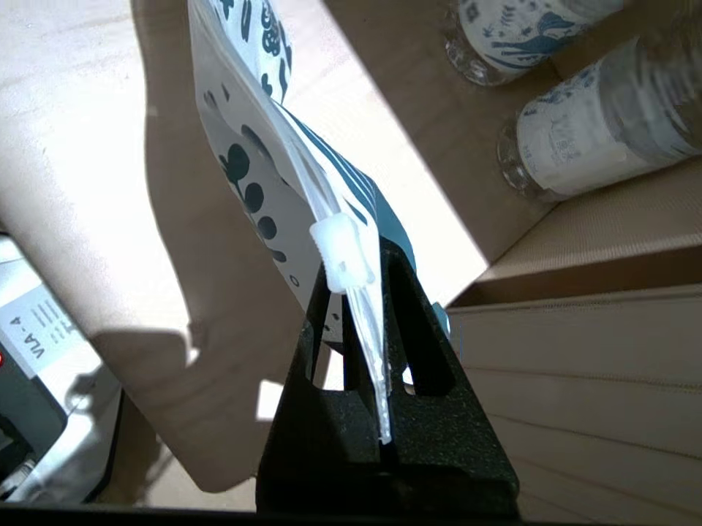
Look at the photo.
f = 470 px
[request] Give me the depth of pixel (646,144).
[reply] 24.7 centimeters
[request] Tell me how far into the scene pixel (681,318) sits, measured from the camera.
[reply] 50.0 centimeters
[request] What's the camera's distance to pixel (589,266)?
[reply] 22.9 centimeters
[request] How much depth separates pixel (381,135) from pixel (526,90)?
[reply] 5.6 centimeters
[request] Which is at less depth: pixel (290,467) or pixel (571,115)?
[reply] pixel (290,467)
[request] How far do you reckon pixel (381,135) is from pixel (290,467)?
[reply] 24.3 centimeters
